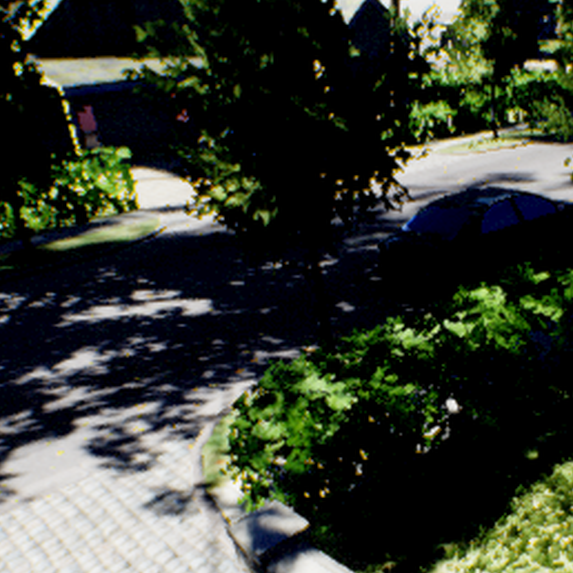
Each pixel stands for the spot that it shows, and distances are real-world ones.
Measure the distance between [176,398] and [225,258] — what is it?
666 centimetres

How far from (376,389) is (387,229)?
1145 centimetres

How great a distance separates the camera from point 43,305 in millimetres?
15549

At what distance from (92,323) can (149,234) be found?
573 cm

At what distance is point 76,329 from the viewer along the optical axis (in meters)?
13.9

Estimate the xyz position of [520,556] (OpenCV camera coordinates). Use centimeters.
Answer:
(207, 240, 582)

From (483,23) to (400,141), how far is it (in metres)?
17.4

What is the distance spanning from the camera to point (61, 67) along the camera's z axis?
93.7 feet

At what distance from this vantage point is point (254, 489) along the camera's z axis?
7000 mm

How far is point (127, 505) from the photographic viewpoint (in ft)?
27.2

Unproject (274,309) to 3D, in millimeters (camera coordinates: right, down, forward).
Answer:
(-107, 483, 13550)

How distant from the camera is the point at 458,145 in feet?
88.6

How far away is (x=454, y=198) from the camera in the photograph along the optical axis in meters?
13.0

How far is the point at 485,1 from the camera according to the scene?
976 inches

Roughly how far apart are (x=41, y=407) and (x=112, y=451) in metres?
2.03

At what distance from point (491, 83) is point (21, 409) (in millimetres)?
21108

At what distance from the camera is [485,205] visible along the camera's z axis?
487 inches

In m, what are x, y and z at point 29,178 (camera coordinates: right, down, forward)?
(-5.52, -2.31, 18.05)
